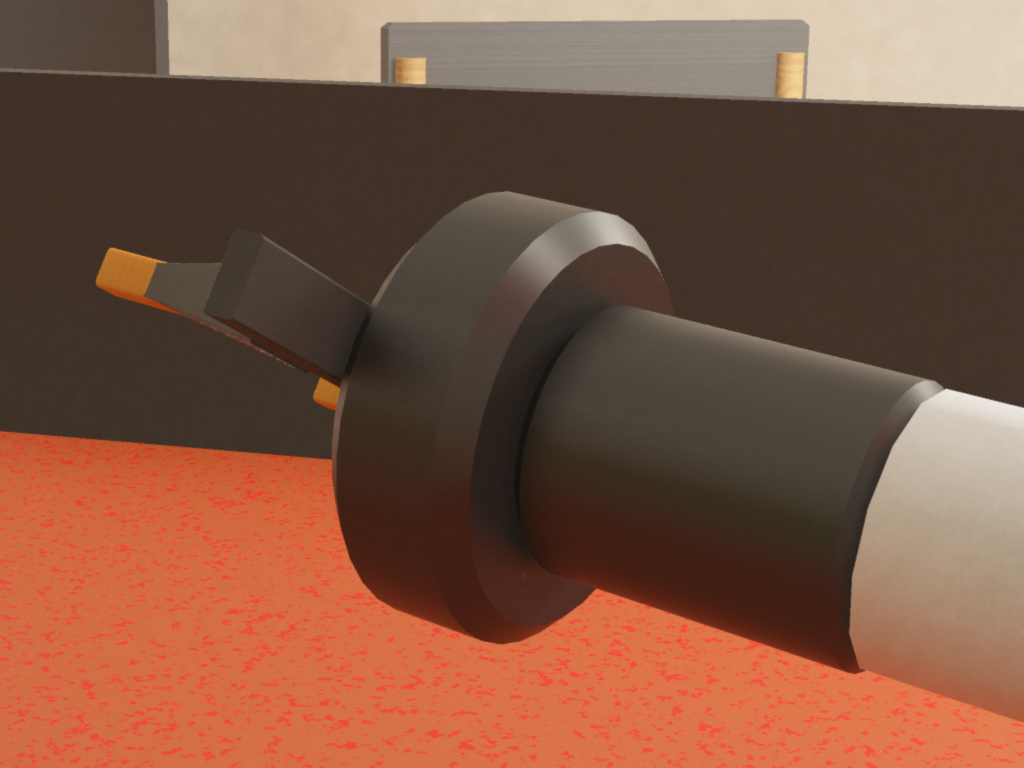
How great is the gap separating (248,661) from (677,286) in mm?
397

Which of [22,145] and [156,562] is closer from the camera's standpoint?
[156,562]

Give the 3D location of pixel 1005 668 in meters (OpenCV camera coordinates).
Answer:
(0.071, 0.041, 0.276)

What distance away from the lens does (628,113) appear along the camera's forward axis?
1.019 m

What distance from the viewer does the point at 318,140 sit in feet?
3.491

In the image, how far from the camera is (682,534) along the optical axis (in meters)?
0.299

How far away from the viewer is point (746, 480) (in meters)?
0.293

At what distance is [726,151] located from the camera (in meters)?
1.011

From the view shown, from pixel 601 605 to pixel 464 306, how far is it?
48.8 cm

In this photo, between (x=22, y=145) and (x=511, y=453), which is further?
(x=22, y=145)

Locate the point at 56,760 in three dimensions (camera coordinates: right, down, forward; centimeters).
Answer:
(-14.9, 12.3, 63.4)

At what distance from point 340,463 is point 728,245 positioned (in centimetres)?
72.6

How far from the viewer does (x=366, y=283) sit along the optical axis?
1076mm

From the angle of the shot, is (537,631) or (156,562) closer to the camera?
(537,631)

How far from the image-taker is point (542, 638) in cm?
74.7

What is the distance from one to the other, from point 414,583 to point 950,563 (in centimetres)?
9.0

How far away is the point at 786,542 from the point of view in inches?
11.39

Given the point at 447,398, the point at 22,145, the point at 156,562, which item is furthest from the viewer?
the point at 22,145

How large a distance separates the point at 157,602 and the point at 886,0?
8.534ft

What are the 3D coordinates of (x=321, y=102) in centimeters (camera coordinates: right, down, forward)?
(-10.4, -15.4, 105.9)

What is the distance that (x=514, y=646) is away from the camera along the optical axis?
2.421 feet

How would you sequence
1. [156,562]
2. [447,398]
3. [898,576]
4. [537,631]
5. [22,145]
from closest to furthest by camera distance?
[898,576] < [447,398] < [537,631] < [156,562] < [22,145]
